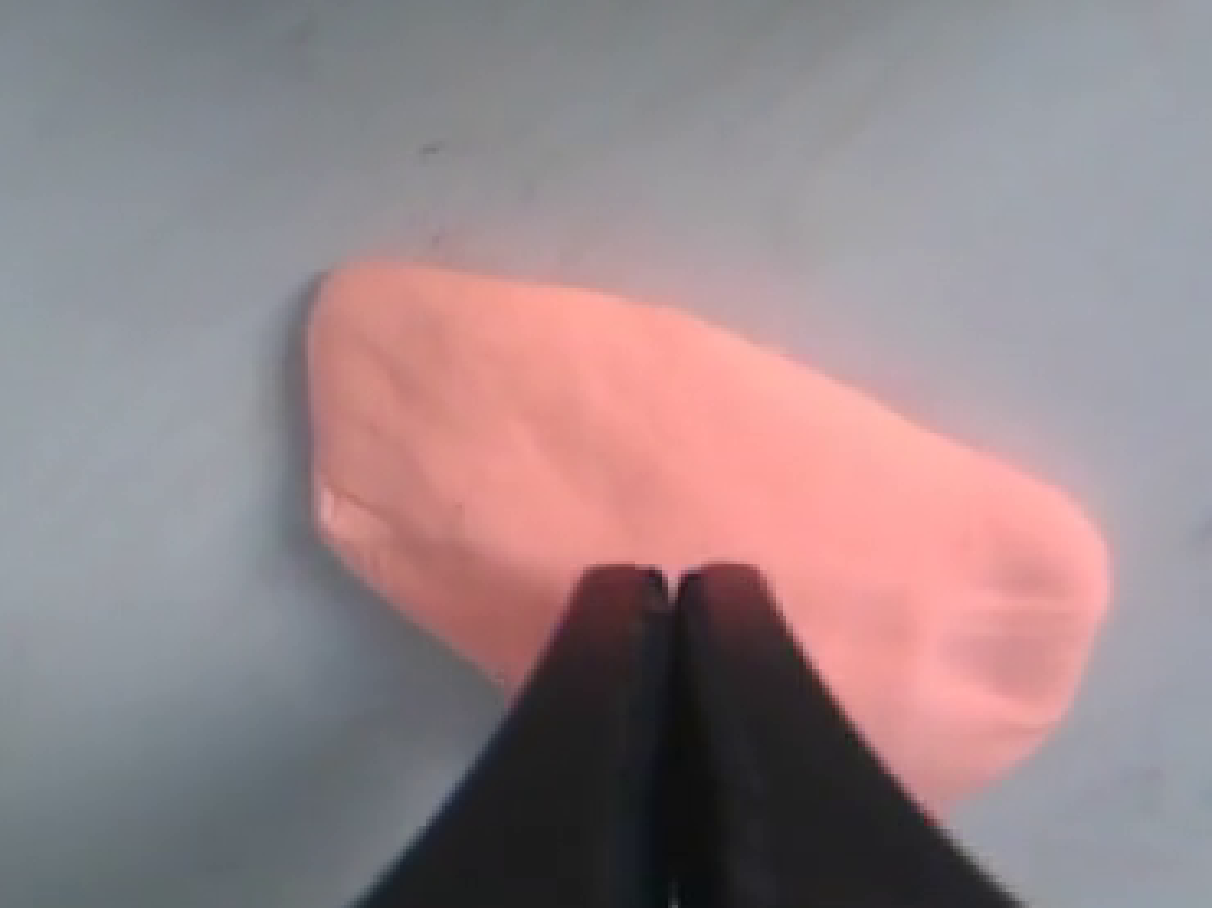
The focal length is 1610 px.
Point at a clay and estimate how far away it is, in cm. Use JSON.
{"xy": [512, 434], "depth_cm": 13.7}
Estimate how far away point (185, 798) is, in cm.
16.7
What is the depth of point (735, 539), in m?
0.14
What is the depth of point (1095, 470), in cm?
14.1
